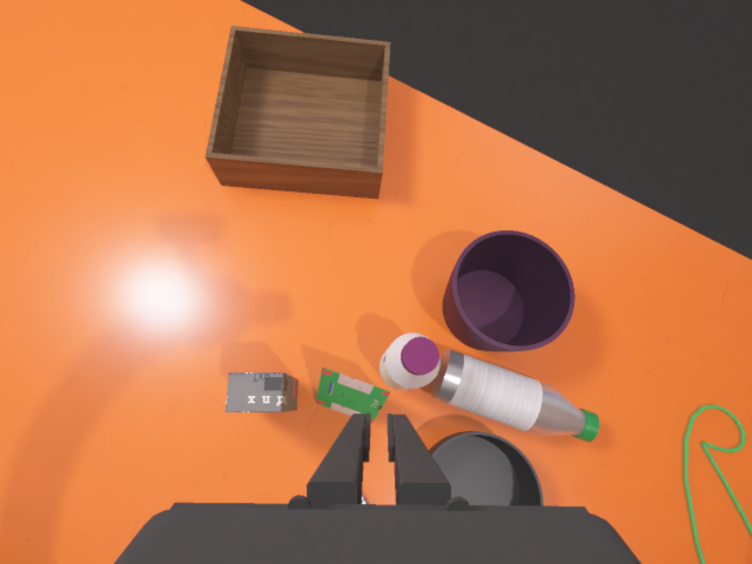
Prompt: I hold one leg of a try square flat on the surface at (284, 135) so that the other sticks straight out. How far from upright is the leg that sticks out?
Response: 0°

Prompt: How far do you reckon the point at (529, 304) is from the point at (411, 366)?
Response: 7.7 inches

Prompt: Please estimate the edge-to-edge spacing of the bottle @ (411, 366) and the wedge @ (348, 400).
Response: 0.4 inches

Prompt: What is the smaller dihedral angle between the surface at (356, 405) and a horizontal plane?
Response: 71°

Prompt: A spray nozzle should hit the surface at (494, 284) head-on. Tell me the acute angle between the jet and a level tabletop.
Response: 90°

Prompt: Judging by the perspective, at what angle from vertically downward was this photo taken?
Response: 17°

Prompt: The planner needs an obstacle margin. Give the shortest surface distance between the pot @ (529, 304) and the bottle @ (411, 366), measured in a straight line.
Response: 1.3 inches

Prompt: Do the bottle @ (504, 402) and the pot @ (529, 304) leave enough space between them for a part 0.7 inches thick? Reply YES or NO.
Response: NO

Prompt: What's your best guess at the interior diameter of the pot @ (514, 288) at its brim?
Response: 4.3 inches

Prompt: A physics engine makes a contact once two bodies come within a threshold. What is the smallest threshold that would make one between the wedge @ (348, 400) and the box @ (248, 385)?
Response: 0.7 inches

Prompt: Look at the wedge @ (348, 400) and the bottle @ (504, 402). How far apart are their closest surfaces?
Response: 1.9 inches

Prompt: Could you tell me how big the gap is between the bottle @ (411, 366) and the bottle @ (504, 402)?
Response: 0.5 inches

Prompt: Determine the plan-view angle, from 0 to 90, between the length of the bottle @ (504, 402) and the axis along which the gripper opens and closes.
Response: 19°

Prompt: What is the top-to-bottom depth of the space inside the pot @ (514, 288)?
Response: 3.3 inches

